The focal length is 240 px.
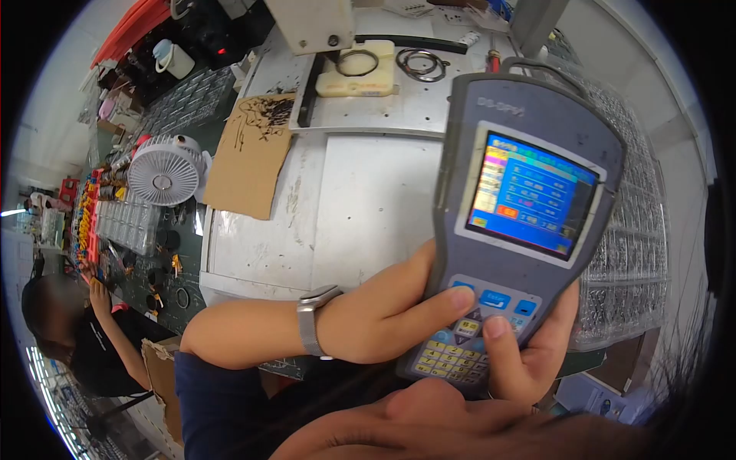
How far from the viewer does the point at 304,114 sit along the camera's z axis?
199 mm

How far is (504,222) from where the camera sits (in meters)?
0.106

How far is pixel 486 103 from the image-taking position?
82 millimetres

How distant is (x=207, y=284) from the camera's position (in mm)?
252

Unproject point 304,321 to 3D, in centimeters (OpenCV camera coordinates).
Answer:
(-4.1, 5.9, 15.6)

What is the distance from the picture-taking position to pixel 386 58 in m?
0.199

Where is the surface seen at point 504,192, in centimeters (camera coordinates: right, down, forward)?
(7.1, -2.3, 10.0)

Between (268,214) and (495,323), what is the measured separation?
23.7 cm

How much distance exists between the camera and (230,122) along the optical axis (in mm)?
261

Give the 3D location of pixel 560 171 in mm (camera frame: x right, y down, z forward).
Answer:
(98, -34, 82)

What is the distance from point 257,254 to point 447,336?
0.686 ft

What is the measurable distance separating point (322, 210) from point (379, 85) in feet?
0.448

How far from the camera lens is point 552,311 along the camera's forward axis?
10.8cm

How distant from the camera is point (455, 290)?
12.5 cm

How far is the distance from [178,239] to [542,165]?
619 millimetres

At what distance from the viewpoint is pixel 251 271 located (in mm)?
245

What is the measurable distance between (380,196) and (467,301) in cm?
12.7

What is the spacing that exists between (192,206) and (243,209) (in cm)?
27.9
